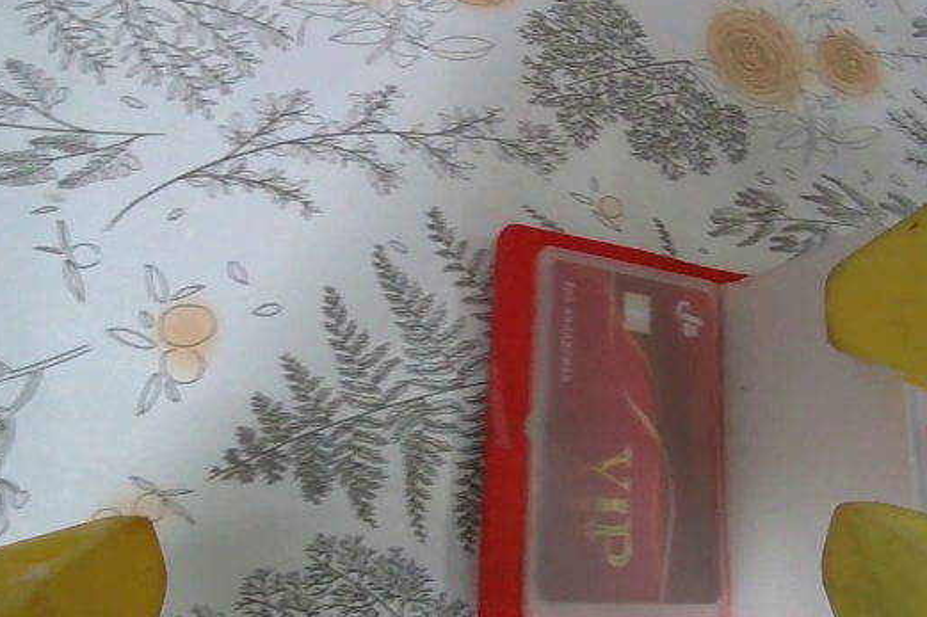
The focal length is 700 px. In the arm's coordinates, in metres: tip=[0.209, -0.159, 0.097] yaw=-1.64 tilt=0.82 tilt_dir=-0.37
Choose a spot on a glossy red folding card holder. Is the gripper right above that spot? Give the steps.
Glossy red folding card holder: pixel (684, 431)
Spot straight below the gripper: (387, 535)
Error right in the image ≈ 0.079 m
Error up in the image ≈ 0.026 m
Image right, in the arm's axes = (cos(yaw), sin(yaw)) = (cos(-1.64), sin(-1.64)) = (-0.069, -0.998)
Image up, in the arm's axes = (-sin(yaw), cos(yaw)) = (0.998, -0.069)
Move = error right × image right + error up × image up = 0.079 × (-0.069, -0.998) + 0.026 × (0.998, -0.069) = (0.020, -0.081) m
Target = tip + move = (0.209, -0.159) + (0.020, -0.081) = (0.229, -0.240) m
Distance to move = √(0.020² + (-0.081)²) = 0.083 m
Lined up (within 0.02 m)? 0.083 ≥ 0.02, so no
